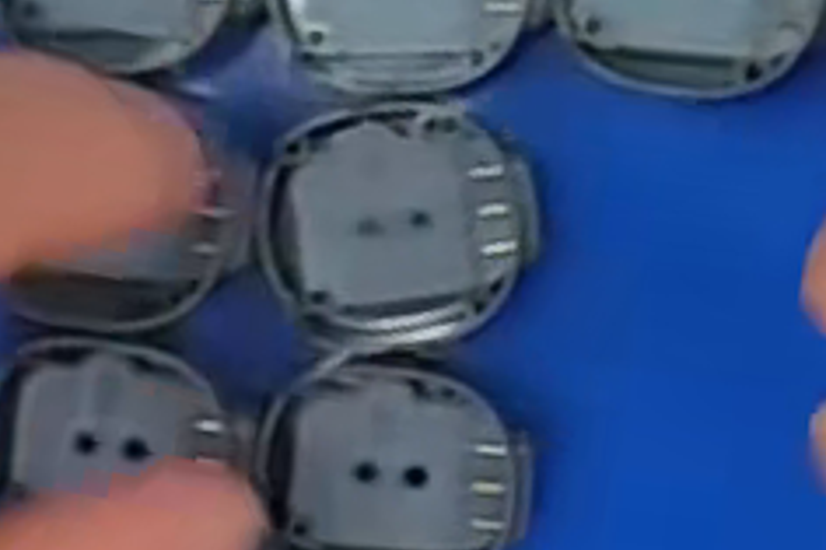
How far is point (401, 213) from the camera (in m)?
0.21
